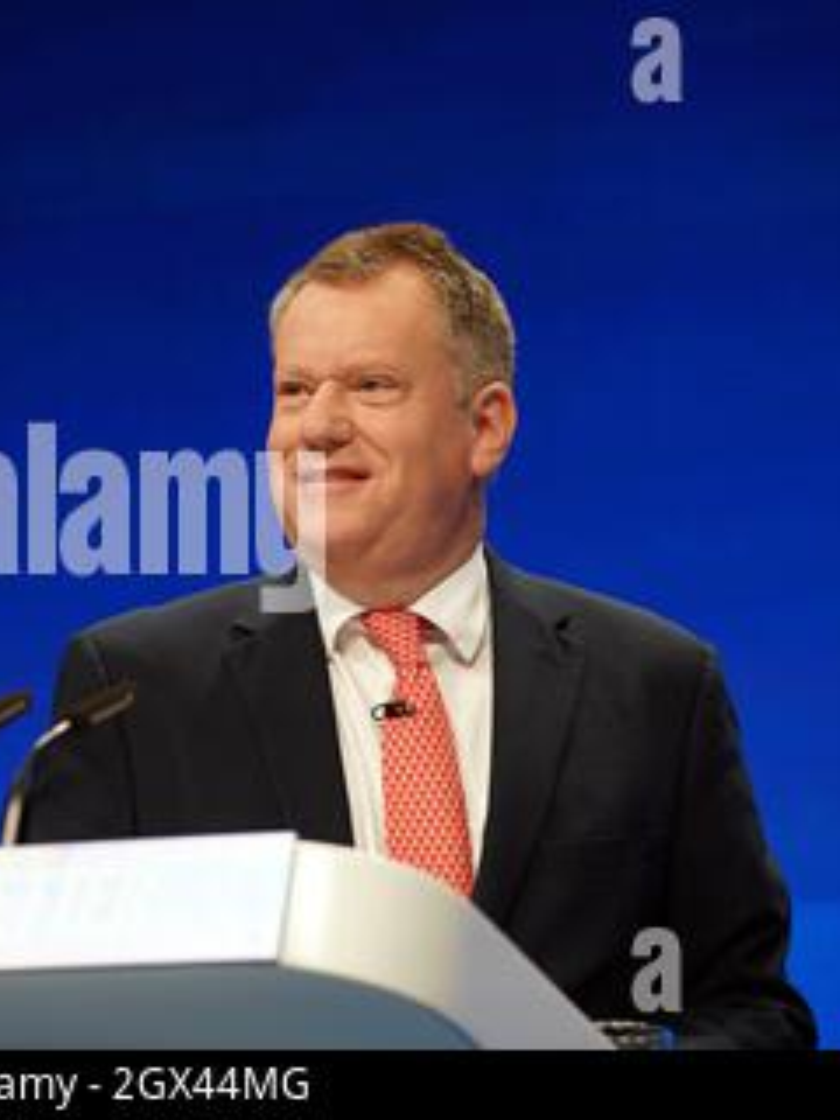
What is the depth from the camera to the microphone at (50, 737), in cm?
586.4
